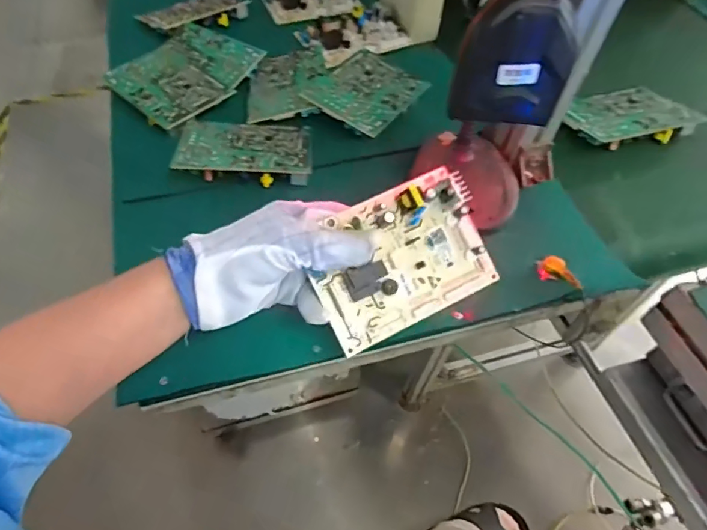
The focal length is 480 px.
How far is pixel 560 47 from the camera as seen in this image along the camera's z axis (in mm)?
331

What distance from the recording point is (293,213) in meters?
0.348

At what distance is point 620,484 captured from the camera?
100.8 cm

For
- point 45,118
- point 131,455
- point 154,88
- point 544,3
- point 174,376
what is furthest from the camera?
point 45,118

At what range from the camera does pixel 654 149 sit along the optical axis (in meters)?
0.571

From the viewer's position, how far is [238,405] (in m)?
0.957

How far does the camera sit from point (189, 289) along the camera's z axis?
1.017ft

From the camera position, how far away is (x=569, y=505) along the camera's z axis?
103.2cm

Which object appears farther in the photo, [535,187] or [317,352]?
[535,187]

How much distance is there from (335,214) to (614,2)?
0.286 meters

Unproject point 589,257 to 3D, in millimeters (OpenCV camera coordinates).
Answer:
(221, -6, 479)

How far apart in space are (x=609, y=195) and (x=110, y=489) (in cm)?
106.3

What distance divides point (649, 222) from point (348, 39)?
0.434 metres

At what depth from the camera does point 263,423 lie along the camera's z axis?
41.32 inches

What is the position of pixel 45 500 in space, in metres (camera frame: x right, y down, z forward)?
(-0.623, 0.475, 0.907)

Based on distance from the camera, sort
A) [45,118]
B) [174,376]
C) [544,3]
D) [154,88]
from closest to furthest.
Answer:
[544,3], [174,376], [154,88], [45,118]

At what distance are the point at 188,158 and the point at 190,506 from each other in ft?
2.973

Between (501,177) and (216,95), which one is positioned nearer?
(501,177)

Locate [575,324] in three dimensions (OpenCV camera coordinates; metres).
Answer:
(0.214, 0.058, 0.488)

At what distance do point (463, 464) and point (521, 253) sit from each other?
0.716 metres

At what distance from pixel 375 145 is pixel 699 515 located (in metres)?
0.461

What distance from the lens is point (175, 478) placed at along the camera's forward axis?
3.434ft

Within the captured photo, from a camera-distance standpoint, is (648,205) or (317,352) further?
(648,205)
